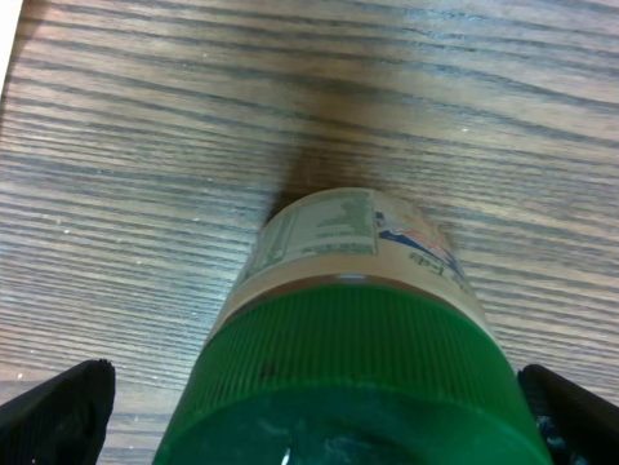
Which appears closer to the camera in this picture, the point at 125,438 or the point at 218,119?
the point at 218,119

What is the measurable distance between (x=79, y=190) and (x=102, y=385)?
0.073 meters

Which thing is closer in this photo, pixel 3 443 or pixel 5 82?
pixel 3 443

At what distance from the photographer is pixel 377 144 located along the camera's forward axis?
124mm

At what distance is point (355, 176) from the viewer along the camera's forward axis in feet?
0.421

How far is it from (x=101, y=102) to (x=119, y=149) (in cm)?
1.4

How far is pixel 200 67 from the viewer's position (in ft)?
0.395

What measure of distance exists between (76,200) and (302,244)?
92mm

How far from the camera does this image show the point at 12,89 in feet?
0.421

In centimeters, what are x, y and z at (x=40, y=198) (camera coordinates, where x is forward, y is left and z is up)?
(14.2, 9.1, 1.2)

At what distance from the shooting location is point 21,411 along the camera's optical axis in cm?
6.9

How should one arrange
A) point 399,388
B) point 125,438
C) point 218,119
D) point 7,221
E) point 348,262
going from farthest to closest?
point 125,438 → point 7,221 → point 218,119 → point 348,262 → point 399,388

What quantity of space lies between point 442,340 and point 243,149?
3.39 inches

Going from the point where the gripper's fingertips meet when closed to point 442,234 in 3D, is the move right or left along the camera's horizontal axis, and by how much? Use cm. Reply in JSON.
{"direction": "right", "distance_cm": 4.0}

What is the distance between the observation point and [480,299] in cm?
14.1

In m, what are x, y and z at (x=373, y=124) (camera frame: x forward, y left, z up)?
(0.122, -0.019, 0.032)

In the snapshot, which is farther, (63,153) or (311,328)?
(63,153)

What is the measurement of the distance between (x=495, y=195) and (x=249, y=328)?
90 mm

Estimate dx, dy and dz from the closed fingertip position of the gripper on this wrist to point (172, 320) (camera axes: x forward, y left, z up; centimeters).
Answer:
(6.2, 5.2, 0.2)

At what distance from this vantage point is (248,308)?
0.263ft

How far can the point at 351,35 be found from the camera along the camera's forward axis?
0.372 ft

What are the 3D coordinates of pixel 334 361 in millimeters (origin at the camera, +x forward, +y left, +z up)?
(60, -4, -18)

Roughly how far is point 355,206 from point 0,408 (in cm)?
8.2

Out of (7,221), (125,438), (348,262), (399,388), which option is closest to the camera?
(399,388)

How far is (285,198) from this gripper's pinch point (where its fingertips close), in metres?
0.061

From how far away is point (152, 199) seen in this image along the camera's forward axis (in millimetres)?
138

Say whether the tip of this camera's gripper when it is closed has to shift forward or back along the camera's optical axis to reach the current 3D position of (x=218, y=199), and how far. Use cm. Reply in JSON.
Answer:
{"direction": "forward", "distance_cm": 4.1}
